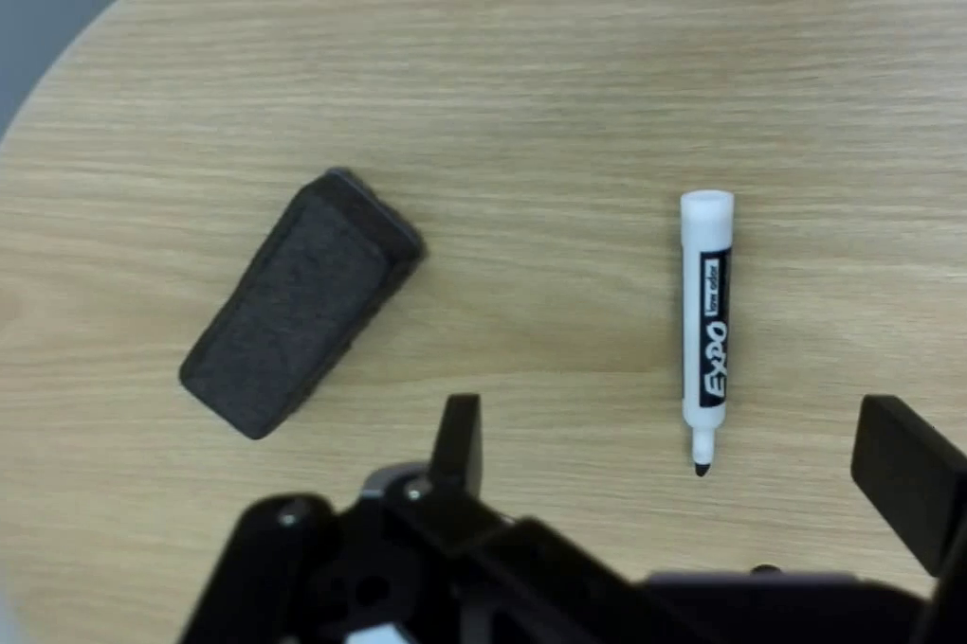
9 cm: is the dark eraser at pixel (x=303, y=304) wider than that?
no
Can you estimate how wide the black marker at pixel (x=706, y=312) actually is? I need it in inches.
The black marker at pixel (x=706, y=312): about 0.7 in.
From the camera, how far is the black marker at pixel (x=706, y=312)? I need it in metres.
Roughly 0.252 m.
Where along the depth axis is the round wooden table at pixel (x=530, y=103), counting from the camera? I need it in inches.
The camera is 10.1 in from the round wooden table at pixel (x=530, y=103).
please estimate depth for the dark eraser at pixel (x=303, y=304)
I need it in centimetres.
About 28.1 cm.
